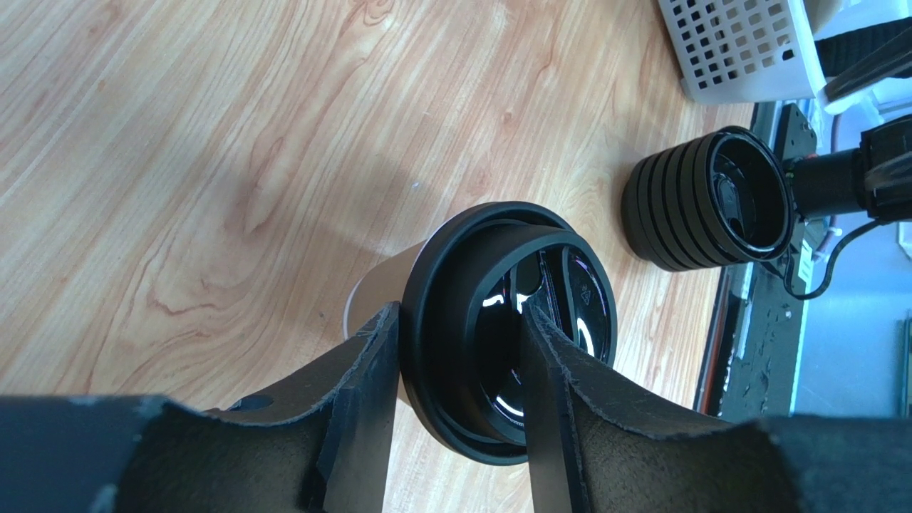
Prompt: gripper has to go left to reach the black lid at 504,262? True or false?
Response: False

